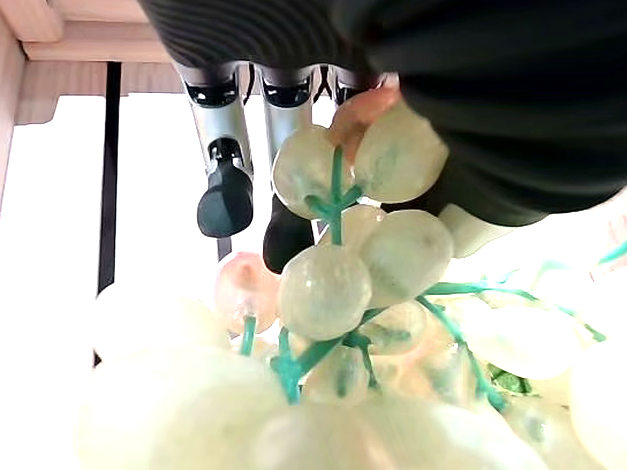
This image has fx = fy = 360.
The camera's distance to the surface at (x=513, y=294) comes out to 0.105 metres.
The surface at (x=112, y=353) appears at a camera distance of 0.074 metres.
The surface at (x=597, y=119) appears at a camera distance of 0.049 metres.
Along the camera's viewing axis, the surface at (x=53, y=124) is 0.258 metres out.
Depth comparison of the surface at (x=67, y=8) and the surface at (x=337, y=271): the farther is the surface at (x=67, y=8).
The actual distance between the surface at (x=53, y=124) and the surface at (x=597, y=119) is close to 0.306 metres.
